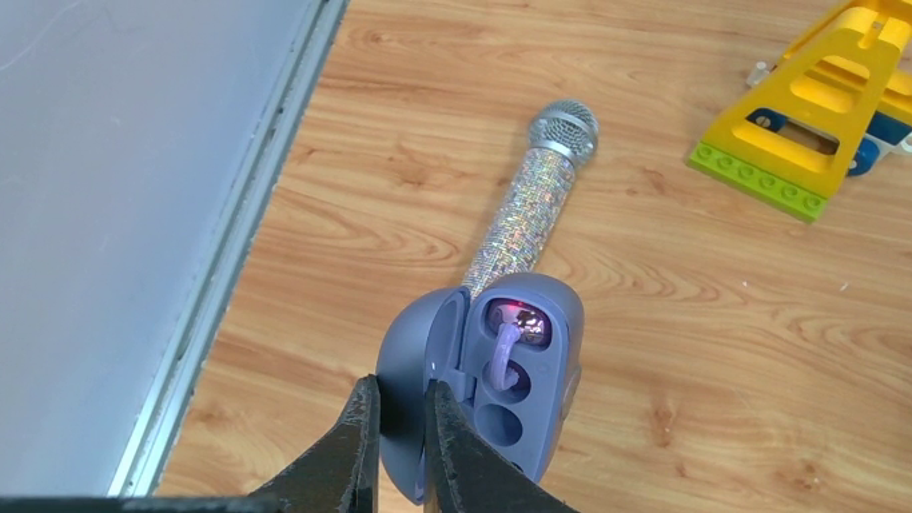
The silver glitter microphone @ [564, 127] is to the right of the end effector, true?
Answer: Yes
How far ahead, along the approach direction, is the silver glitter microphone @ [564, 127] from the gripper fingers? Use a full sentence.
Answer: The along-axis distance from the fingertips to the silver glitter microphone @ [564, 127] works out to 11.1 inches.
